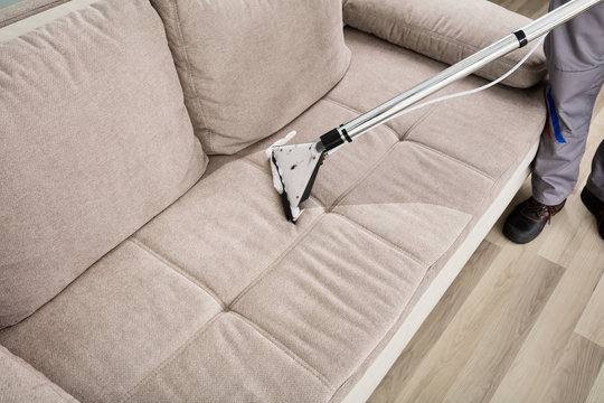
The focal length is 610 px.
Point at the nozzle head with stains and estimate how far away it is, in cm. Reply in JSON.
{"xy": [295, 174], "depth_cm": 168.7}
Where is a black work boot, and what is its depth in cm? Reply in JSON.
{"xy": [529, 221], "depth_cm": 206.0}
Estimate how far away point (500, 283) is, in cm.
198.5
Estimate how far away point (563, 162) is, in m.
1.95
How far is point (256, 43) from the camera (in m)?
1.74
